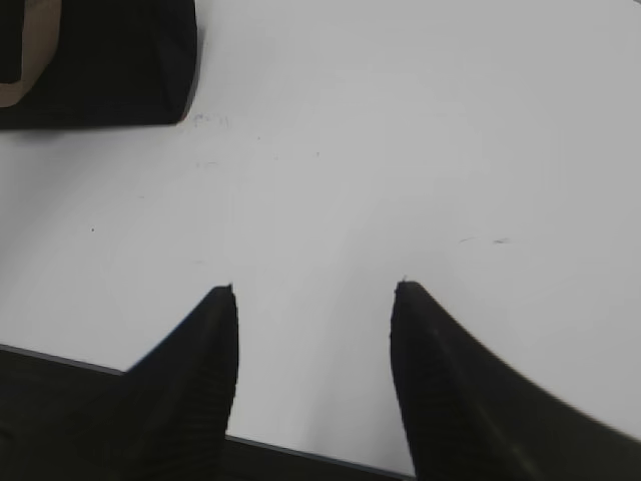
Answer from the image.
The surface at (465, 465) sits 7.3 cm from the camera.
Out of the surface at (90, 438) and the surface at (188, 71), the one further from the camera is the surface at (188, 71).
Along the camera's viewing axis, the surface at (480, 130) is 42.8 cm out.
In camera coordinates, the surface at (544, 323) has a depth of 34.1 cm.
The camera depth at the surface at (495, 286) is 35.5 cm.
The surface at (489, 218) appears at a camera distance of 38.3 cm.
